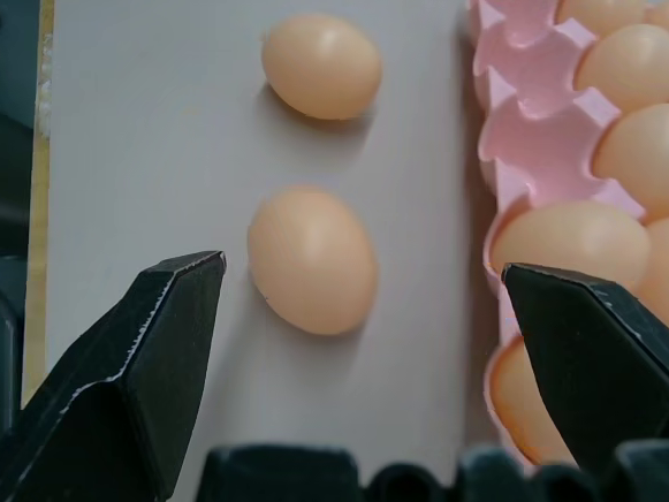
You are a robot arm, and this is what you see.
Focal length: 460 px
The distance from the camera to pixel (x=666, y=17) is 22 cm.
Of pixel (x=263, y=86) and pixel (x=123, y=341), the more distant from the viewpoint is pixel (x=263, y=86).
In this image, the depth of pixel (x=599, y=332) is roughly 7 cm.
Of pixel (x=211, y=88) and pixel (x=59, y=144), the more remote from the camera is pixel (x=211, y=88).
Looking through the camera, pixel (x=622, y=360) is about 7 cm away.
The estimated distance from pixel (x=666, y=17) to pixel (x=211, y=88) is 23 cm.
